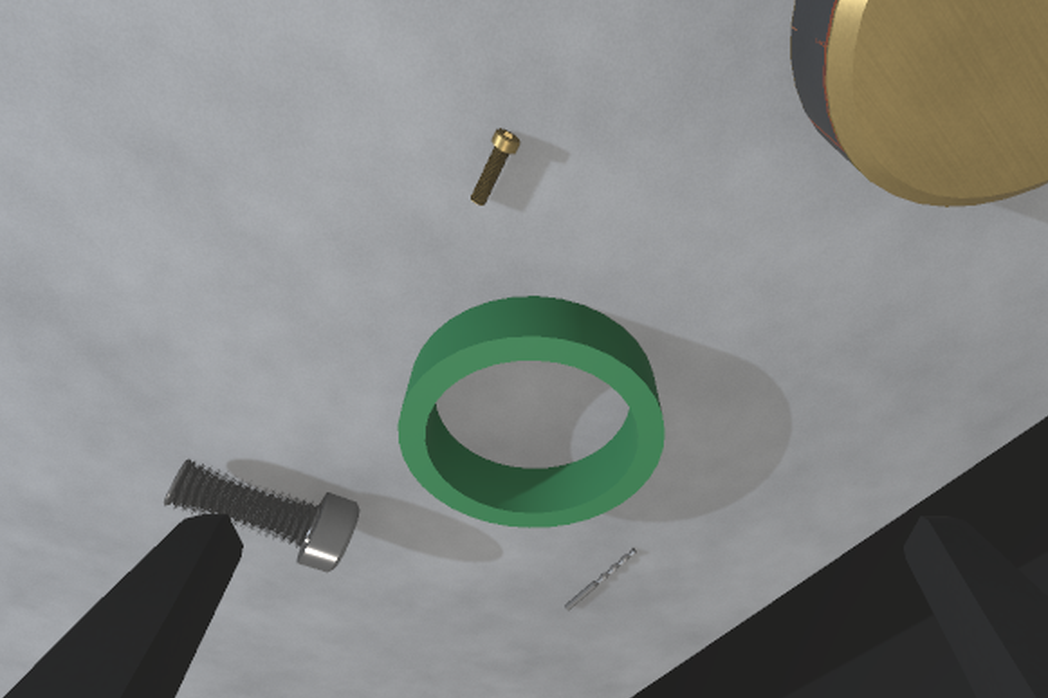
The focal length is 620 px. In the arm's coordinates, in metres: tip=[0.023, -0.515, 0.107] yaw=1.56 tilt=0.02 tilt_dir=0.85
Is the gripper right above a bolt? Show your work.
Bolt: pixel (495, 165)
Going straight down, the gripper lands at: (560, 203)
Error right in the picture ≈ -0.019 m
Error up in the picture ≈ 0.015 m
Picture right, in the arm's axes = (cos(yaw), sin(yaw)) = (cos(1.56), sin(1.56)) = (0.011, 1.000)
Picture up, in the arm's axes = (-sin(yaw), cos(yaw)) = (-1.000, 0.011)
Move = error right × picture right + error up × picture up = -0.019 × (0.011, 1.000) + 0.015 × (-1.000, 0.011) = (-0.015, -0.019) m
Goal = tip + move = (0.023, -0.515) + (-0.015, -0.019) = (0.008, -0.534) m
Distance to move = √((-0.015)² + (-0.019)²) = 0.024 m
Lined up (within 0.02 m)? 0.024 ≥ 0.02, so no
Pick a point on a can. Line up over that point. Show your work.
Can: pixel (965, 64)
Going straight down, the gripper lands at: (560, 203)
Error right in the picture ≈ 0.088 m
Error up in the picture ≈ 0.046 m
Picture right, in the arm's axes = (cos(yaw), sin(yaw)) = (cos(1.56), sin(1.56)) = (0.011, 1.000)
Picture up, in the arm's axes = (-sin(yaw), cos(yaw)) = (-1.000, 0.011)
Move = error right × picture right + error up × picture up = 0.088 × (0.011, 1.000) + 0.046 × (-1.000, 0.011) = (-0.045, 0.089) m
Goal = tip + move = (0.023, -0.515) + (-0.045, 0.089) = (-0.022, -0.426) m
Distance to move = √((-0.045)² + 0.089²) = 0.100 m
Already lined up (within 0.02 m)? 0.100 ≥ 0.02, so no
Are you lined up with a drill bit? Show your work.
Drill bit: pixel (601, 578)
Going straight down, the gripper lands at: (560, 203)
Error right in the picture ≈ 0.021 m
Error up in the picture ≈ -0.196 m
Picture right, in the arm's axes = (cos(yaw), sin(yaw)) = (cos(1.56), sin(1.56)) = (0.011, 1.000)
Picture up, in the arm's axes = (-sin(yaw), cos(yaw)) = (-1.000, 0.011)
Move = error right × picture right + error up × picture up = 0.021 × (0.011, 1.000) + (-0.196) × (-1.000, 0.011) = (0.196, 0.019) m
Goal = tip + move = (0.023, -0.515) + (0.196, 0.019) = (0.219, -0.496) m
Distance to move = √(0.196² + 0.019²) = 0.197 m
Lined up (within 0.02 m)? 0.197 ≥ 0.02, so no
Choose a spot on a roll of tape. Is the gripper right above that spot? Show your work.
Roll of tape: pixel (524, 486)
Going straight down, the gripper lands at: (560, 203)
Error right in the picture ≈ -0.016 m
Error up in the picture ≈ -0.117 m
Picture right, in the arm's axes = (cos(yaw), sin(yaw)) = (cos(1.56), sin(1.56)) = (0.011, 1.000)
Picture up, in the arm's axes = (-sin(yaw), cos(yaw)) = (-1.000, 0.011)
Move = error right × picture right + error up × picture up = -0.016 × (0.011, 1.000) + (-0.117) × (-1.000, 0.011) = (0.117, -0.017) m
Goal = tip + move = (0.023, -0.515) + (0.117, -0.017) = (0.140, -0.532) m
Distance to move = √(0.117² + (-0.017)²) = 0.118 m
Lined up (within 0.02 m)? 0.118 ≥ 0.02, so no
